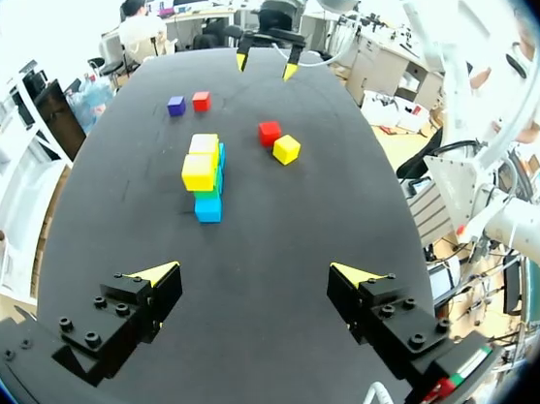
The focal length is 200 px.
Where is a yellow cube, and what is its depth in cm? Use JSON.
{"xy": [286, 148], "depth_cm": 31.4}
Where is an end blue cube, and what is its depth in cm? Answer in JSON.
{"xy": [208, 208], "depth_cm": 25.3}
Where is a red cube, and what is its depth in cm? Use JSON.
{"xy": [269, 129], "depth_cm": 33.8}
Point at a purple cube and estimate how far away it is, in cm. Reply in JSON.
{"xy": [176, 105], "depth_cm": 37.5}
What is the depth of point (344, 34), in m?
1.648
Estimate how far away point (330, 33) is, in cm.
189.1
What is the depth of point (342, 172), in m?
0.332
